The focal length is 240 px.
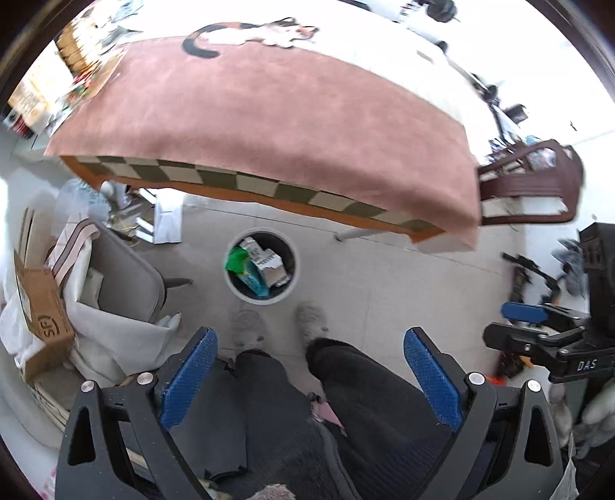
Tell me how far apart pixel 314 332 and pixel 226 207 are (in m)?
0.655

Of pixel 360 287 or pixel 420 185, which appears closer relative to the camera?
pixel 420 185

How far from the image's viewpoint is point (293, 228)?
104.4 cm

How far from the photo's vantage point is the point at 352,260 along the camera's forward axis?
43.13 inches

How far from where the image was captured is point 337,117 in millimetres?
335

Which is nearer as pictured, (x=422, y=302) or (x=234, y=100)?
(x=234, y=100)

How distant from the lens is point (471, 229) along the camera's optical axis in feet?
1.358

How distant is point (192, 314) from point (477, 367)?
1849 mm

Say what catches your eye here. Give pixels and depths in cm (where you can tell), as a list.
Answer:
- green bag (236, 259): 69.9 cm
- round white trash bin (231, 285)
- pink cloth (268, 115): 30.6 cm
- teal packet (256, 283): 72.8 cm
- cardboard box (42, 304)
- dark wooden chair (531, 188)

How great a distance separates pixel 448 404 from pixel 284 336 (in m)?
0.976

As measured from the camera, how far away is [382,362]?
1.092 metres

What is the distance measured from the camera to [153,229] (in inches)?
34.93

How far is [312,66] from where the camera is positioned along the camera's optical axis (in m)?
0.328

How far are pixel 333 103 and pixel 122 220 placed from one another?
1.014 meters

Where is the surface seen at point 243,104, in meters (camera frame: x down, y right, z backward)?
(-0.242, -0.097, -0.296)

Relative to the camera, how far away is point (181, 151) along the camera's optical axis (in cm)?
29.3

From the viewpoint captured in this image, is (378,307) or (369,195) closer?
(369,195)

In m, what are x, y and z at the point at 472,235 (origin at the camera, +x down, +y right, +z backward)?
(-0.060, 0.356, -0.418)
